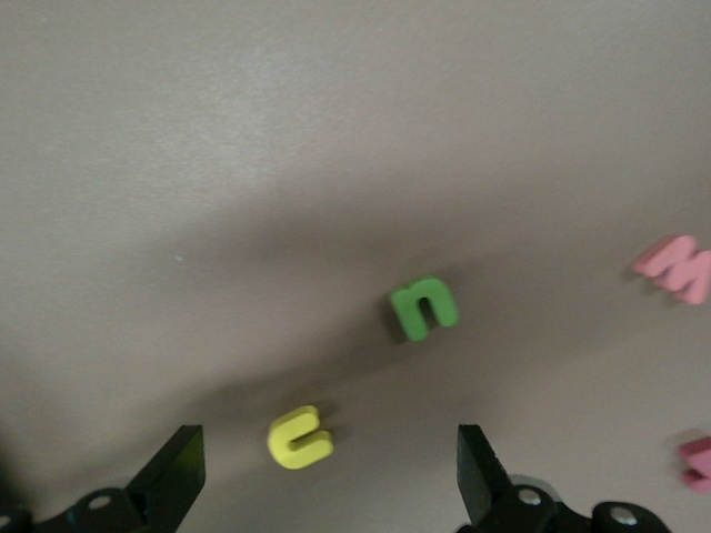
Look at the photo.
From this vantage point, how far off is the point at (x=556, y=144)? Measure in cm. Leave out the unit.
18.2

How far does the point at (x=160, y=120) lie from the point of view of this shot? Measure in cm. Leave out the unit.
16.0

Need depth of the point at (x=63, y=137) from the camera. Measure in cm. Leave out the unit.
15.7

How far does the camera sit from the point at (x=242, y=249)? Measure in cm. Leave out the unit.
17.3

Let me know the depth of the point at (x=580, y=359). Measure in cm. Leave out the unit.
20.3

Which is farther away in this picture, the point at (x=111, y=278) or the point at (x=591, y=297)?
point at (x=591, y=297)

